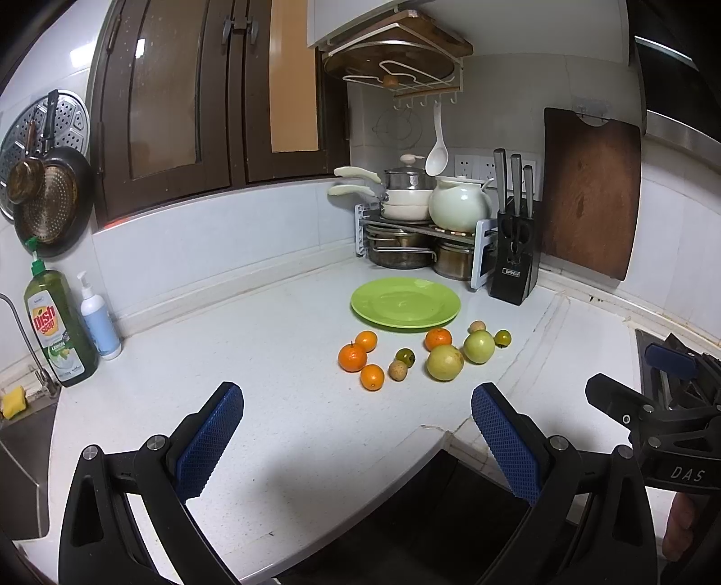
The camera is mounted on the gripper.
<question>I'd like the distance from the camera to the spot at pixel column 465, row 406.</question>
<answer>316 mm</answer>
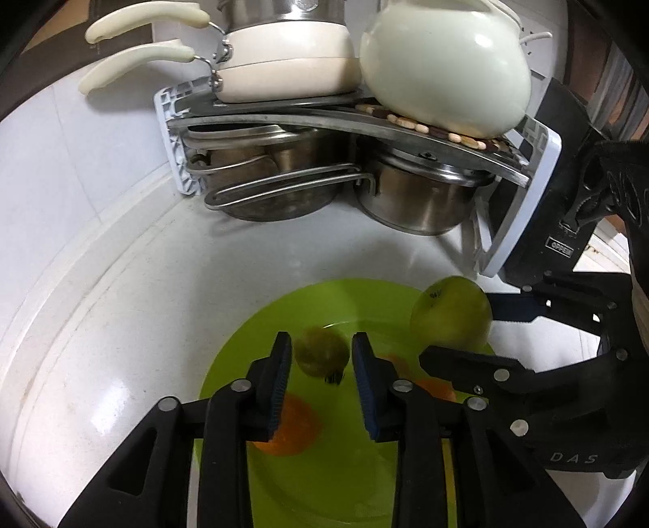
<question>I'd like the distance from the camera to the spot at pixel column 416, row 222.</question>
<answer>256 mm</answer>
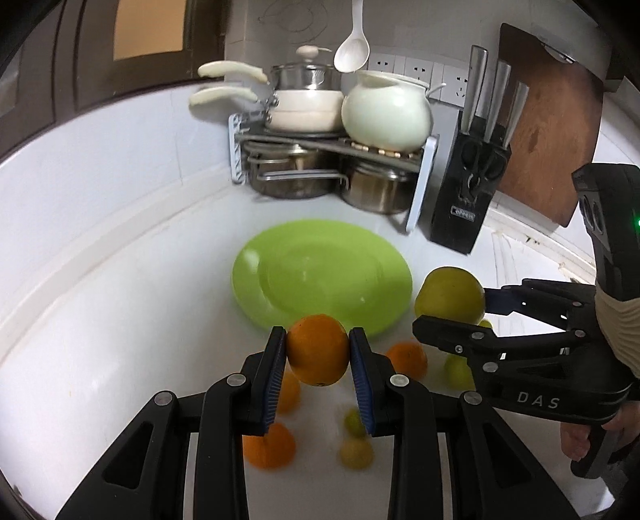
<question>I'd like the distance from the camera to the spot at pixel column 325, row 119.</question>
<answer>402 mm</answer>
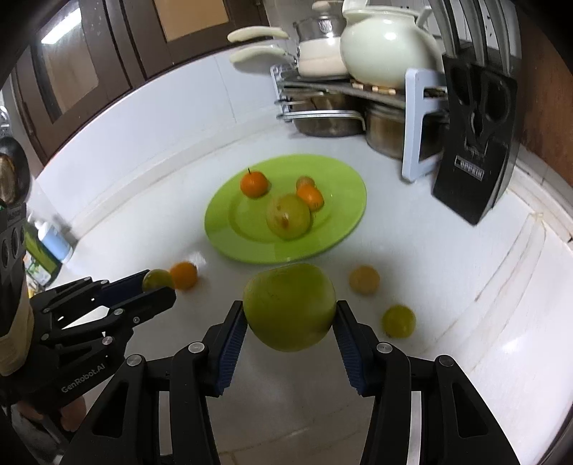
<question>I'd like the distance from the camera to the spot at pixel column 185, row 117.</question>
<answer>427 mm</answer>
